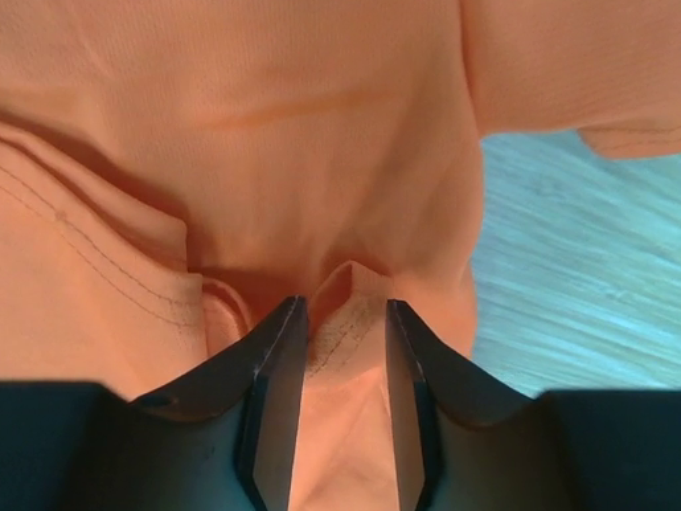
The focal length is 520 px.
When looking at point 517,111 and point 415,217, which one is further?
point 415,217

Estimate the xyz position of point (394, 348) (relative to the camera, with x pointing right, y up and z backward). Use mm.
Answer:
(12, -21, -117)

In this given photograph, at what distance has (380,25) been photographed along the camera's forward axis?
0.397 ft

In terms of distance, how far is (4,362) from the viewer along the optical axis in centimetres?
18.4

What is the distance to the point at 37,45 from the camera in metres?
0.120

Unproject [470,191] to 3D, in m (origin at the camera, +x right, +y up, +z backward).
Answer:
(0.035, 0.017, -0.139)

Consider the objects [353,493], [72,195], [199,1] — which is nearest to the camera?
[199,1]

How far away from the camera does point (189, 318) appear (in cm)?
15.7

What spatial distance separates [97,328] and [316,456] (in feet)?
0.312

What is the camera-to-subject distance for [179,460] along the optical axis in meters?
0.051

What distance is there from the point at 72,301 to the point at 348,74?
114 mm

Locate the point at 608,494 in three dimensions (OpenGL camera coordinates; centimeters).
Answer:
(1.6, -1.4, -3.1)

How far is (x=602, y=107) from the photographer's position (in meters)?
0.117

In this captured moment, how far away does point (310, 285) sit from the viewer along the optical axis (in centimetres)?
16.4

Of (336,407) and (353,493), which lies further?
(353,493)

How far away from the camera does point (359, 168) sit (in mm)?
143

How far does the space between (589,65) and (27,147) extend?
14.1cm

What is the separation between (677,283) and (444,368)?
137 millimetres

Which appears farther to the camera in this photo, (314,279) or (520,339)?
(520,339)

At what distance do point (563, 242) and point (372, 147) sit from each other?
0.075 m

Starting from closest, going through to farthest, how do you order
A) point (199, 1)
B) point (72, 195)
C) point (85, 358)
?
1. point (199, 1)
2. point (72, 195)
3. point (85, 358)

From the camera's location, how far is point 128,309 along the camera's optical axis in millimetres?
157

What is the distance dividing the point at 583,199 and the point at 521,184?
22 millimetres
